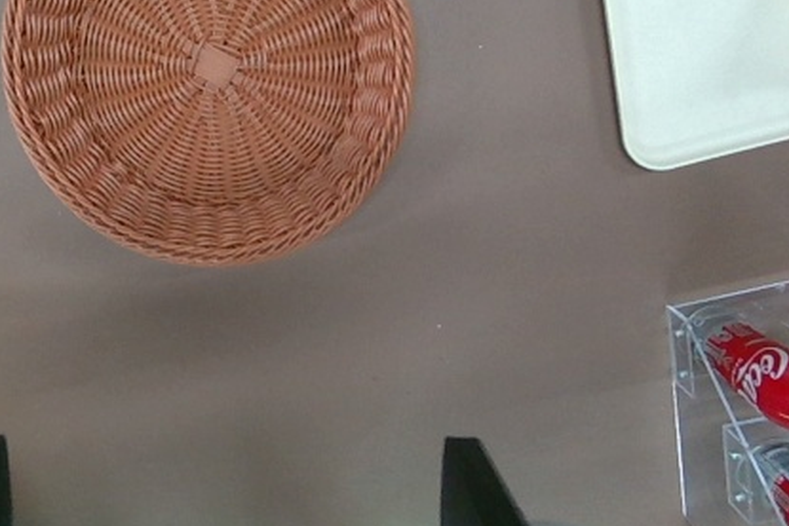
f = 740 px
Q: Give the straight-line distance between the basket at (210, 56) and the tool tip.
A) 43 centimetres
B) 73 centimetres
A: A
